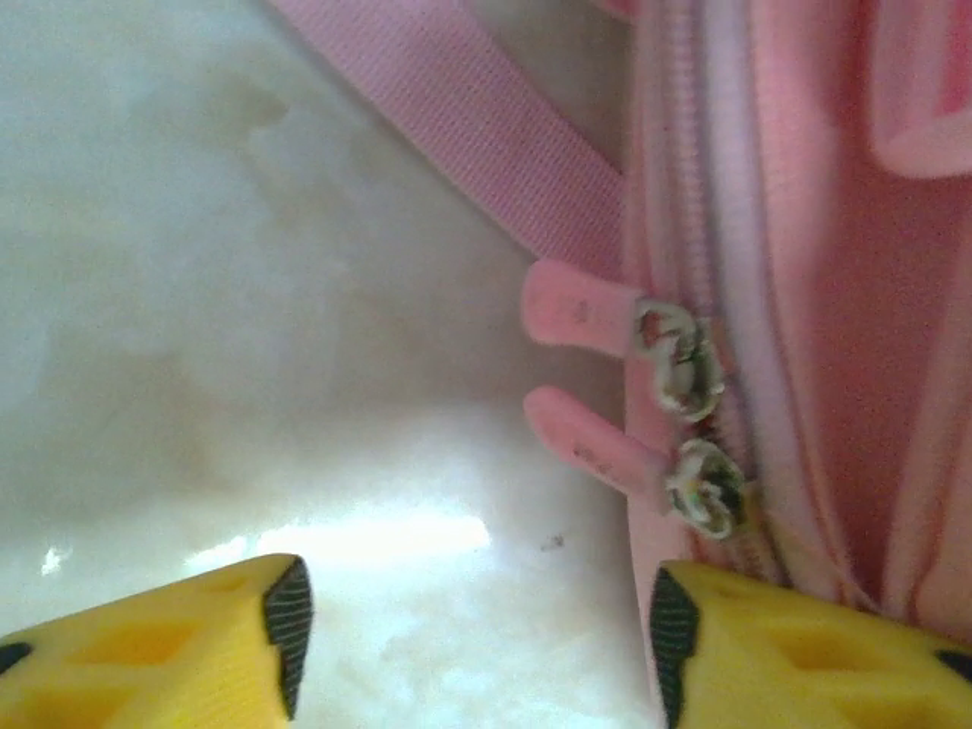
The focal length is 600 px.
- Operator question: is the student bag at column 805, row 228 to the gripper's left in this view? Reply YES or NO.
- NO
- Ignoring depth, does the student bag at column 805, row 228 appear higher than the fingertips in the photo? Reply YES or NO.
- YES
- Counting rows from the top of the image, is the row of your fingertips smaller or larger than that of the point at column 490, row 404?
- larger
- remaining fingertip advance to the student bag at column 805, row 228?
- ~6 mm
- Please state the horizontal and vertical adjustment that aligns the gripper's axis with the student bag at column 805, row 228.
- 41 mm to the right, 55 mm up
